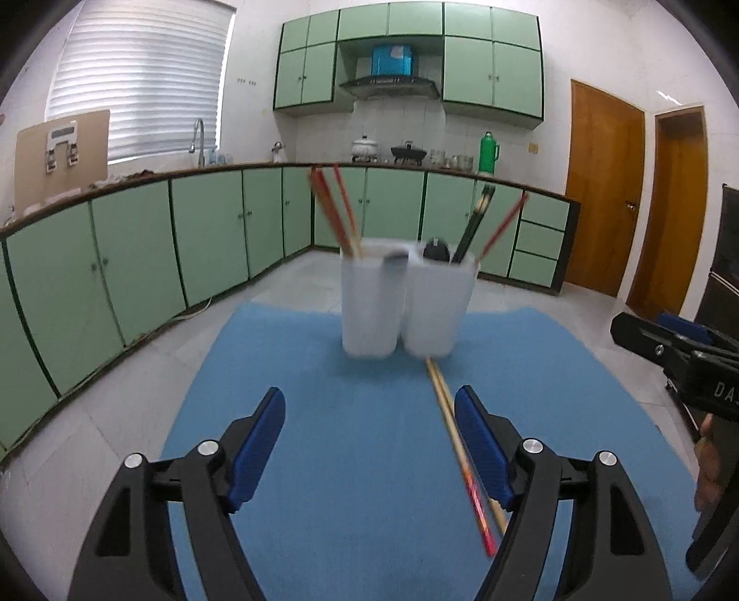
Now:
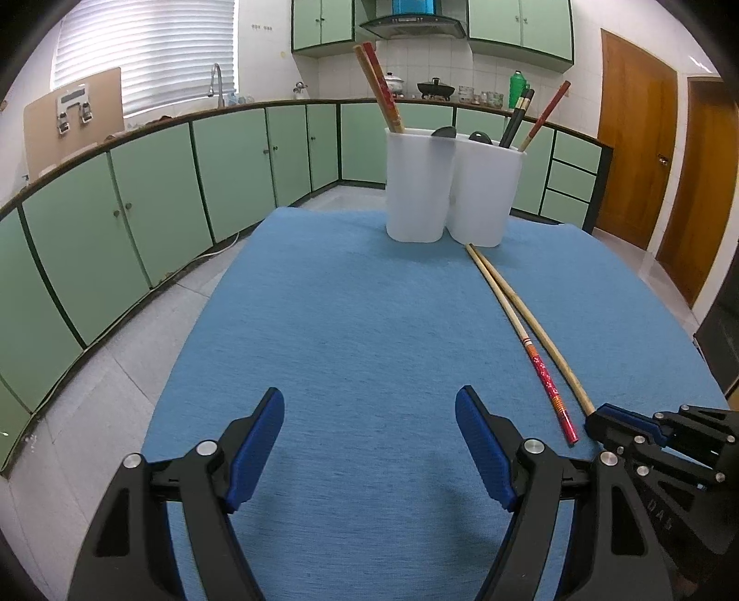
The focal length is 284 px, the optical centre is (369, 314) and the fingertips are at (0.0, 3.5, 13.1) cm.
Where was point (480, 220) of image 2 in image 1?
[432, 332]
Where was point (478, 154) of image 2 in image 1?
[430, 274]
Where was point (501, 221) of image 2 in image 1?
[453, 330]
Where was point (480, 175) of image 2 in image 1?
[432, 293]
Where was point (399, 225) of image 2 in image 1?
[353, 341]
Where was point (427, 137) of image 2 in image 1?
[378, 266]
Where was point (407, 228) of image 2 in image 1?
[360, 343]
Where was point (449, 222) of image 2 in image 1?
[402, 335]
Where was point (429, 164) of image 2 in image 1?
[380, 289]
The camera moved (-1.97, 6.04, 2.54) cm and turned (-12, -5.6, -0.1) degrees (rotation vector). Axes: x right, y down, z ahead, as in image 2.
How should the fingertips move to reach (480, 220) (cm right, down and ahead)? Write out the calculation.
In image 1: (432, 332)
Lens distortion: too large to triangulate
Estimated depth ≈ 28.6 cm
Right of the camera ≈ 12.3 cm
Down from the camera ≈ -10.5 cm
From the fingertips = (right, down, depth) − fingertips = (12.3, -10.5, 28.6) − (0.0, 3.5, 13.1) = (12.3, -14.0, 15.5) cm
Between the fingers? no
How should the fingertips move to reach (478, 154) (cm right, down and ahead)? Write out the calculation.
In image 1: (430, 274)
Lens distortion: too large to triangulate
Estimated depth ≈ 23.2 cm
Right of the camera ≈ 10.7 cm
Down from the camera ≈ -15.8 cm
From the fingertips = (right, down, depth) − fingertips = (10.7, -15.8, 23.2) − (0.0, 3.5, 13.1) = (10.7, -19.3, 10.1) cm
Between the fingers? no
